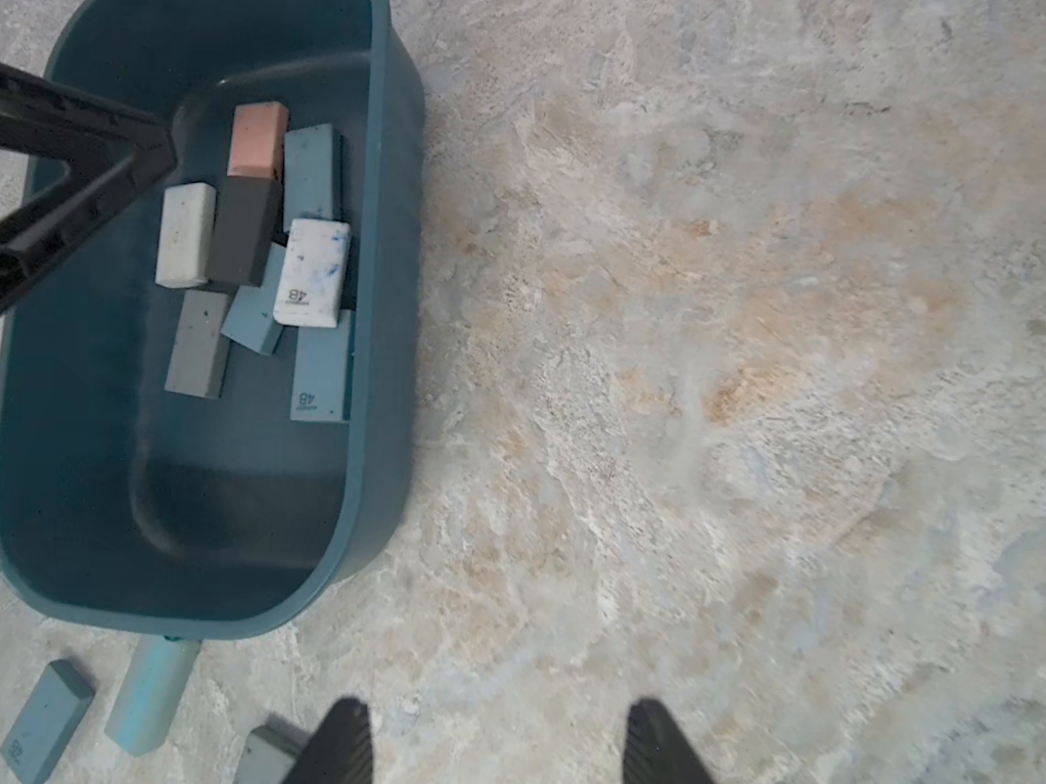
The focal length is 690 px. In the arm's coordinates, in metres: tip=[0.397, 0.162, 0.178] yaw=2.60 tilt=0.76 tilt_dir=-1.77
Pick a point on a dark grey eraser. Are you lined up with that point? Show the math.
Dark grey eraser: pixel (239, 233)
Spot straight below the gripper: (645, 611)
Error right in the image ≈ -0.164 m
Error up in the image ≈ 0.141 m
Image right, in the arm's axes = (cos(yaw), sin(yaw)) = (cos(2.60), sin(2.60)) = (-0.857, 0.516)
Image up, in the arm's axes = (-sin(yaw), cos(yaw)) = (-0.516, -0.857)
Move = error right × image right + error up × image up = -0.164 × (-0.857, 0.516) + 0.141 × (-0.516, -0.857) = (0.068, -0.205) m
Target = tip + move = (0.397, 0.162) + (0.068, -0.205) = (0.465, -0.043) m
Length of the move = √(0.068² + (-0.205)²) = 0.216 m
Lined up (within 0.02 m)? 0.216 ≥ 0.02, so no
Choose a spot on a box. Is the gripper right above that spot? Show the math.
Box: pixel (202, 582)
Spot straight below the gripper: (645, 611)
Error right in the image ≈ -0.171 m
Error up in the image ≈ 0.005 m
Image right, in the arm's axes = (cos(yaw), sin(yaw)) = (cos(2.60), sin(2.60)) = (-0.857, 0.516)
Image up, in the arm's axes = (-sin(yaw), cos(yaw)) = (-0.516, -0.857)
Move = error right × image right + error up × image up = -0.171 × (-0.857, 0.516) + 0.005 × (-0.516, -0.857) = (0.144, -0.093) m
Target = tip + move = (0.397, 0.162) + (0.144, -0.093) = (0.541, 0.069) m
Length of the move = √(0.144² + (-0.093)²) = 0.171 m
Lined up (within 0.02 m)? 0.171 ≥ 0.02, so no
